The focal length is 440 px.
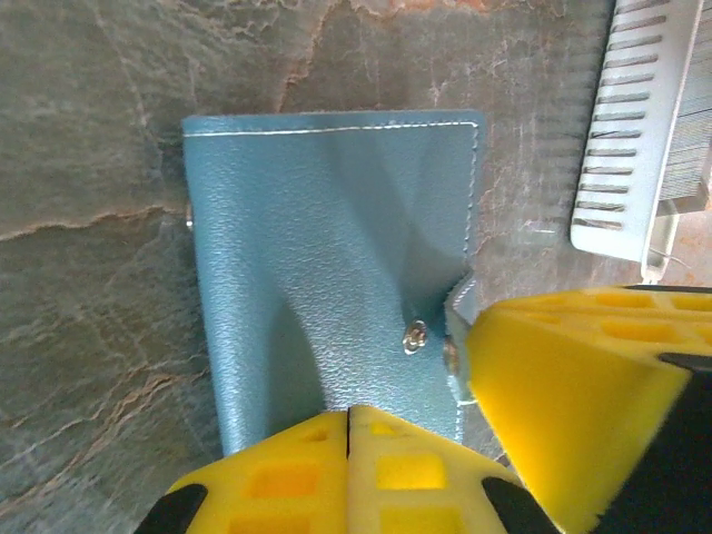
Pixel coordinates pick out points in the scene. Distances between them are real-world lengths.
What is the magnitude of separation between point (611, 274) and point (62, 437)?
388mm

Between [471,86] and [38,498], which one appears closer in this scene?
[38,498]

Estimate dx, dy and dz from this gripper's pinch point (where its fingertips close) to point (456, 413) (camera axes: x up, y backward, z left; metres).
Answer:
(-0.007, -0.030, -0.029)

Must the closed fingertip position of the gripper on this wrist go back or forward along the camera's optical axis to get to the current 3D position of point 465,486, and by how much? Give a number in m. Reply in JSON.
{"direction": "back", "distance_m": 0.033}

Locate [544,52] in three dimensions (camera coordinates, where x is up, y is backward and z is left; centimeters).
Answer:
(9.2, -18.5, -8.3)

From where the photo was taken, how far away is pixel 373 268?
0.312ft

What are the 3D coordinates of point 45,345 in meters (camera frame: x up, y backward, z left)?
(-0.012, -0.066, 0.047)

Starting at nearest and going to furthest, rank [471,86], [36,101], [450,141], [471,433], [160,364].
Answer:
1. [36,101]
2. [160,364]
3. [450,141]
4. [471,86]
5. [471,433]

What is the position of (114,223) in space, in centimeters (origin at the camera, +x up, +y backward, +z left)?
(0.7, -7.1, 3.9)

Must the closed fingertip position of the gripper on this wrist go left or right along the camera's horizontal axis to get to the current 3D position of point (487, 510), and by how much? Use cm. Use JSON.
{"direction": "right", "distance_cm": 1.6}

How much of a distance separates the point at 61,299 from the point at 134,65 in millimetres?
39

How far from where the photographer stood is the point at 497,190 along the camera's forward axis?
0.17 metres

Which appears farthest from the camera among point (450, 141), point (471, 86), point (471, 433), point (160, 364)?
point (471, 433)

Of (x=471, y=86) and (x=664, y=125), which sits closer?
(x=471, y=86)

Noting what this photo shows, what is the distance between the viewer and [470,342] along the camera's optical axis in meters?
0.10

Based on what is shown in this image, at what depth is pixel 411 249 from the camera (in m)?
0.10

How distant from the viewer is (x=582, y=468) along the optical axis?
0.07 meters

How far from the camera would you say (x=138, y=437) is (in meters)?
0.08

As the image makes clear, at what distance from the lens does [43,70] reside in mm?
61

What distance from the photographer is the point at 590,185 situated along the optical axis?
243mm

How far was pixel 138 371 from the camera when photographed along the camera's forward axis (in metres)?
0.08

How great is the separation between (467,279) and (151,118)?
81 mm

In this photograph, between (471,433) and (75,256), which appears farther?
(471,433)

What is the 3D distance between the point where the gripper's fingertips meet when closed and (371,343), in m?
0.02

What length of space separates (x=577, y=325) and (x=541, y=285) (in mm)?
163

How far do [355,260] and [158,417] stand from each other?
0.05 meters

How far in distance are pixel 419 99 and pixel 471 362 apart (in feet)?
0.25
